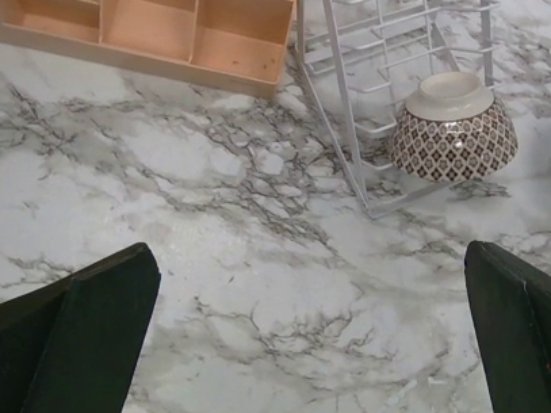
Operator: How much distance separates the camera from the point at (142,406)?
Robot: Estimated at 19.0 inches.
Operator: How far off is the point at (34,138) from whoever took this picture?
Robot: 20.1 inches.
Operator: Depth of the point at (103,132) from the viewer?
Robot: Its depth is about 20.4 inches.
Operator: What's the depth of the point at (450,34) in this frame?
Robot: Approximately 22.5 inches.
